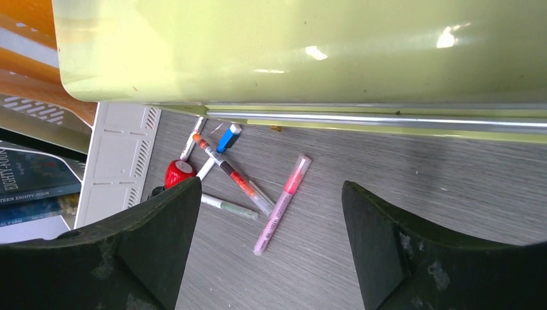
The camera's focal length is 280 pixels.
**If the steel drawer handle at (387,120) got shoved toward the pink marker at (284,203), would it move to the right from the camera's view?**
no

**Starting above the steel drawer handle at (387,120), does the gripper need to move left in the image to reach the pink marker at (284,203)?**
yes

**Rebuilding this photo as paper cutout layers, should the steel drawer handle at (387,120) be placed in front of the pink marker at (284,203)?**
yes

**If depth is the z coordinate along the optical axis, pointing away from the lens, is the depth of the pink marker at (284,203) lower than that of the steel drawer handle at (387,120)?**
no

